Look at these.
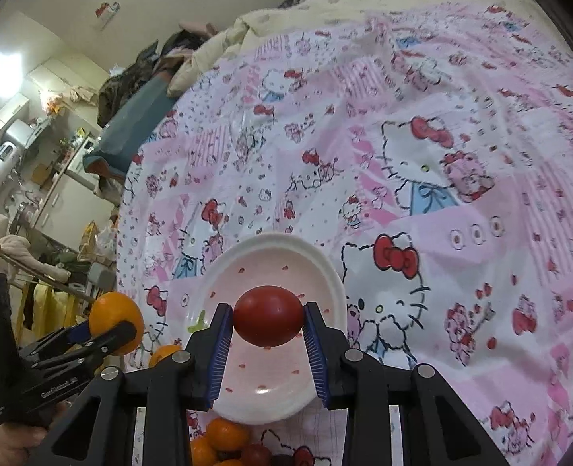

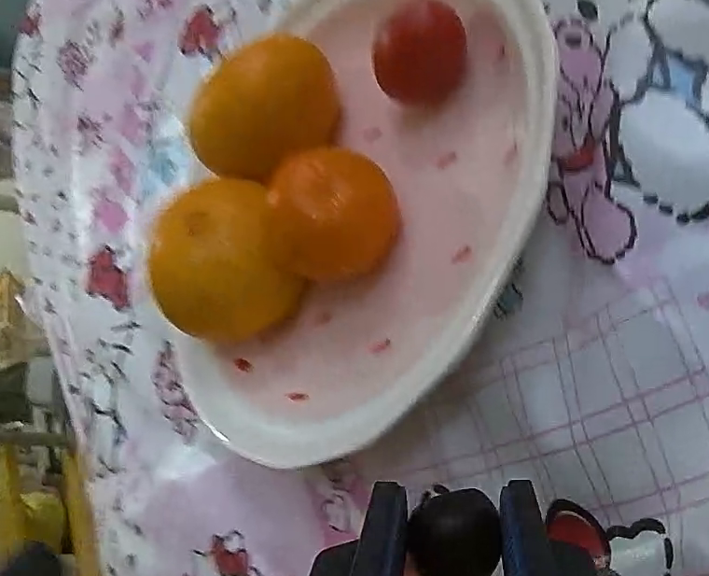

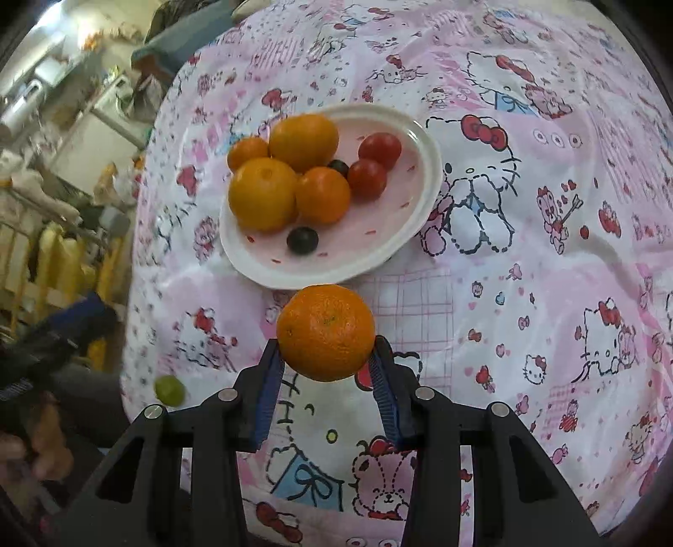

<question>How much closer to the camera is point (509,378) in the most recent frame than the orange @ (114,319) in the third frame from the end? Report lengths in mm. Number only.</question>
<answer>56</answer>
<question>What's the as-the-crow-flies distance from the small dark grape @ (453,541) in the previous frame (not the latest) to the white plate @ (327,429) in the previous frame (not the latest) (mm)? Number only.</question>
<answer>66</answer>
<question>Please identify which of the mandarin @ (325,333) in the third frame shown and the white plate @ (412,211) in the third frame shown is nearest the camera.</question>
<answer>mandarin</answer>
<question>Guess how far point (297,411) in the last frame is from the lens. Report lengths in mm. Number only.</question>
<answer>165</answer>
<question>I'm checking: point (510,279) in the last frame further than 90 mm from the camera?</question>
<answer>yes</answer>
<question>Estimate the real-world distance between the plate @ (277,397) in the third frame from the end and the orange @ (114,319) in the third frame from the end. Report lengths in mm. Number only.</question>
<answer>164</answer>
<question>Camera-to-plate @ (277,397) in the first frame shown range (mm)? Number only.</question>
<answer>186</answer>
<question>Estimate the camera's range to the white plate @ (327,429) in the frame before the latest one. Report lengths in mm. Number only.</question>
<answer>168</answer>
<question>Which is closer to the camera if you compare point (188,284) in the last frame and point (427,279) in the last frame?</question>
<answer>point (427,279) in the last frame</answer>
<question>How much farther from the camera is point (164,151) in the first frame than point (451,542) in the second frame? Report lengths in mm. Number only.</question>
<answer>357</answer>
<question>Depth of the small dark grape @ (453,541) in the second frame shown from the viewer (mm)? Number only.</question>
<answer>109</answer>
